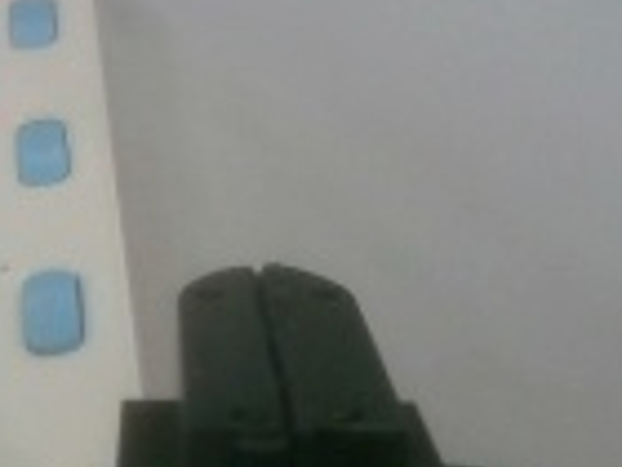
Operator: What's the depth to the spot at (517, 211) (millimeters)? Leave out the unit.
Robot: 249
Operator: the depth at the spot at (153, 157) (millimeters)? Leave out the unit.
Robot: 250
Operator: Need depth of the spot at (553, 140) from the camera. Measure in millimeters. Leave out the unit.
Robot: 262
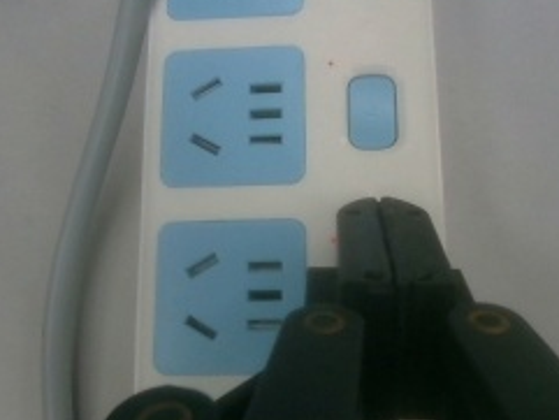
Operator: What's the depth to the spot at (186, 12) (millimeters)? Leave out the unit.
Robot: 128
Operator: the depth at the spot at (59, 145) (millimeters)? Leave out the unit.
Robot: 160
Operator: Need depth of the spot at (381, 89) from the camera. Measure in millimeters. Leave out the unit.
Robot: 117
